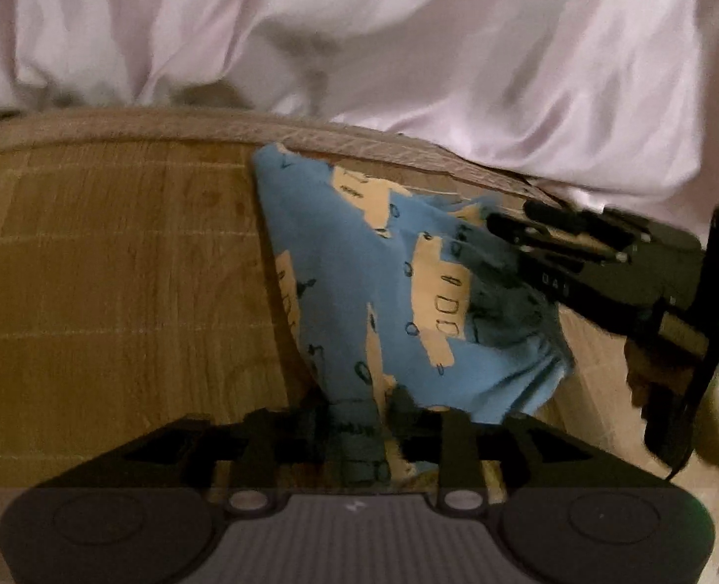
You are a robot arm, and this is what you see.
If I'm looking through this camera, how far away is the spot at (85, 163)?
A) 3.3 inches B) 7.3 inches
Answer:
B) 7.3 inches
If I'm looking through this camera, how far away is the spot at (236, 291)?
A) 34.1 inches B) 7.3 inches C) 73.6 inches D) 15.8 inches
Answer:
B) 7.3 inches
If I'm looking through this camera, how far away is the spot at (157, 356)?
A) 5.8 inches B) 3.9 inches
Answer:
A) 5.8 inches
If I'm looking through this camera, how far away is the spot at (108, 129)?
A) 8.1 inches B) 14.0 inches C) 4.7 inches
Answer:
A) 8.1 inches
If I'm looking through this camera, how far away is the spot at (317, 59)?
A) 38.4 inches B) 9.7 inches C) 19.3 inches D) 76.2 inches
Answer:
B) 9.7 inches
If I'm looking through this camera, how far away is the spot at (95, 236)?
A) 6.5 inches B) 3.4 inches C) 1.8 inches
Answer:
A) 6.5 inches
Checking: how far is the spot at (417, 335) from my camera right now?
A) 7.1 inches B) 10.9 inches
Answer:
A) 7.1 inches
